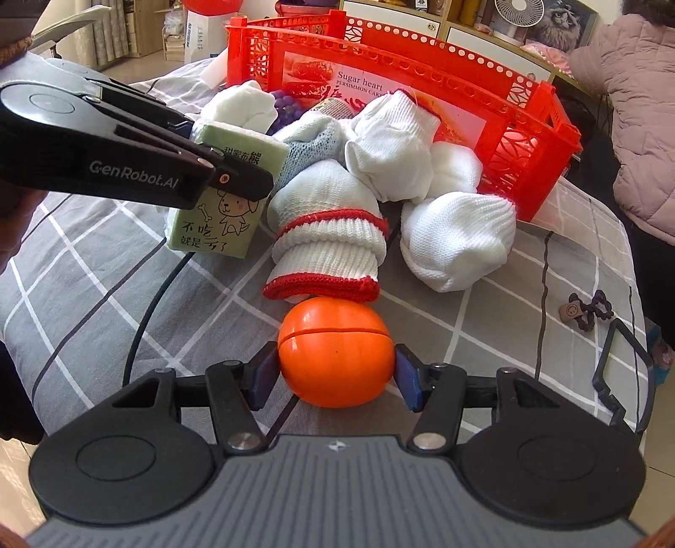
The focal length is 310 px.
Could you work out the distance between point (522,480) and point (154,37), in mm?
2516 millimeters.

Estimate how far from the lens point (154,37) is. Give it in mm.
1408 millimeters.

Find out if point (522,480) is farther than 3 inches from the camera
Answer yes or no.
No.

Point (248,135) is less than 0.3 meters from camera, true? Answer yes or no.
Yes.

